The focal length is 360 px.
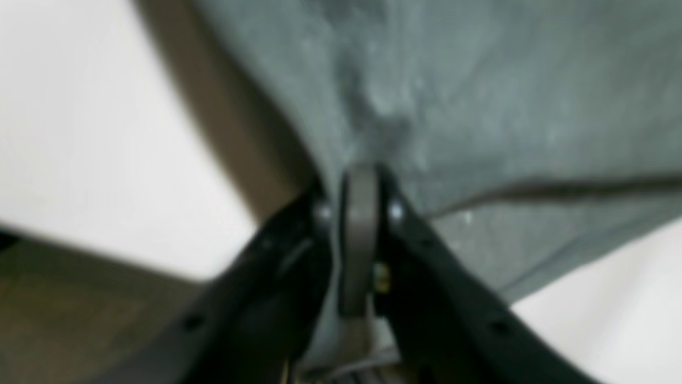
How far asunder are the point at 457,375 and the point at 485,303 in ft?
0.05

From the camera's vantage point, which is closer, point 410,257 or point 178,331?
point 178,331

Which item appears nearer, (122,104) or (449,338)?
(449,338)

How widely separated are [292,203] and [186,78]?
0.142 feet

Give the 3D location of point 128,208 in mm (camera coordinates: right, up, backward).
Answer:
(-59, -5, -101)

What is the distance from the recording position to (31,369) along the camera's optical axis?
30.43 inches

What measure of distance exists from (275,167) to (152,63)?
0.04 m

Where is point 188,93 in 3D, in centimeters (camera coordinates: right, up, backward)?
(-4.1, 2.6, -9.9)

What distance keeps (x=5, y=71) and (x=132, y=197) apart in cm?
3.9

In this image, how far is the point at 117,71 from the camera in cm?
9.2

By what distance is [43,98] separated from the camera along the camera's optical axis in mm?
90

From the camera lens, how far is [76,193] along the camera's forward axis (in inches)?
3.84

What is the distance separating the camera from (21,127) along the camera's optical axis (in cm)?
9.1

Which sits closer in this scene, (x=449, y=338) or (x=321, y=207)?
(x=449, y=338)

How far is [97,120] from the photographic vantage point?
0.09 metres

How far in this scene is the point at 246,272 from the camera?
76 millimetres

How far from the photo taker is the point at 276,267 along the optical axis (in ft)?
0.26

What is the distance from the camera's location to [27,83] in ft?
0.29

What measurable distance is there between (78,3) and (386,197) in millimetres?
88

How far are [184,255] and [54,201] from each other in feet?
0.12

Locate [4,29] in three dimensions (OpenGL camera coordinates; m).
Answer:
(-0.077, 0.037, -0.085)
